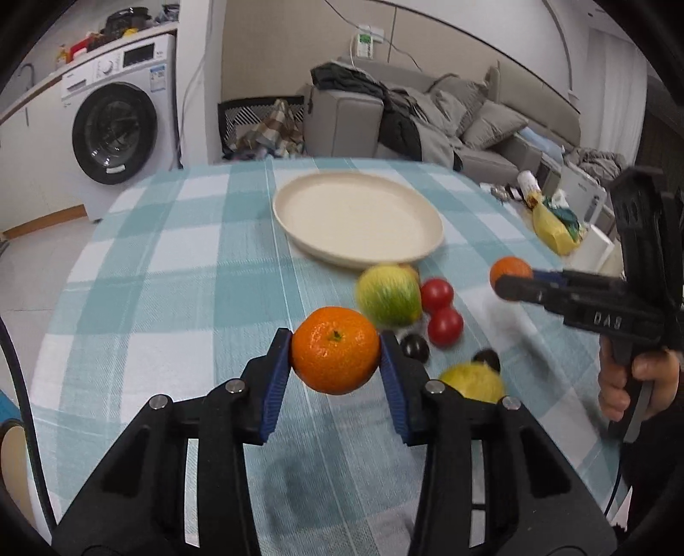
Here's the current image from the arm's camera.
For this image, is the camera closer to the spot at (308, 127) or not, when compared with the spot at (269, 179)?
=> No.
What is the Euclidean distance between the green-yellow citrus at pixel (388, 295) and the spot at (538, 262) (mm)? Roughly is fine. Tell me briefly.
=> Just about 353 mm.
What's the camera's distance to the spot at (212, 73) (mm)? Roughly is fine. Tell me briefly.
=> I'd say 1071 mm.
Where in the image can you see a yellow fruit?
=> (473, 381)
